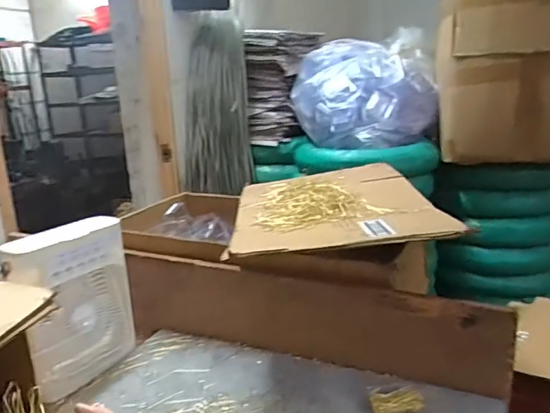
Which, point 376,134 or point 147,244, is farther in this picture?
point 376,134

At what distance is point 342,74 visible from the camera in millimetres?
1621

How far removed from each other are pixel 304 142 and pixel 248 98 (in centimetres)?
26.9

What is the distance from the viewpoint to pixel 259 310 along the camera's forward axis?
0.872 meters

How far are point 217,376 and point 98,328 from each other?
0.239m

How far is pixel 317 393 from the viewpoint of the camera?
76.1cm

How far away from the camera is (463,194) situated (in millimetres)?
1663

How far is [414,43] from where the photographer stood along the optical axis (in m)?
1.759

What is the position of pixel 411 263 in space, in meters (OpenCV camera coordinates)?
(0.281, 0.117, 1.021)

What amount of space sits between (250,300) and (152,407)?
23.4 centimetres

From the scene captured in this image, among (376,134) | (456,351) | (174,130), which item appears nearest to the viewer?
(456,351)

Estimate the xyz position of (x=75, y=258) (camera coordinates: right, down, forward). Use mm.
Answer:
(-321, 83, 787)

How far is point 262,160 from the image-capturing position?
6.226ft

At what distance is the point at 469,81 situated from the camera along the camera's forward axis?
1.421 metres

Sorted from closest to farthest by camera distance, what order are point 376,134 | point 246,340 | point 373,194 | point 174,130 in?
point 246,340
point 373,194
point 376,134
point 174,130

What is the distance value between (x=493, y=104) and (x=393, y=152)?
297mm

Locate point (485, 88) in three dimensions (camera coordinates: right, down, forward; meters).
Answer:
(0.585, -0.327, 1.380)

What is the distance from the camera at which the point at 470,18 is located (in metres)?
1.420

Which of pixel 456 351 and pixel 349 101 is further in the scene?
pixel 349 101

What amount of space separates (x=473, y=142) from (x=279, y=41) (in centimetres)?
76.4

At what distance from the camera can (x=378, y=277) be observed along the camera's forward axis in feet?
2.586

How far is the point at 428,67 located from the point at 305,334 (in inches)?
50.85

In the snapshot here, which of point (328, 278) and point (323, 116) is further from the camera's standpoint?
point (323, 116)
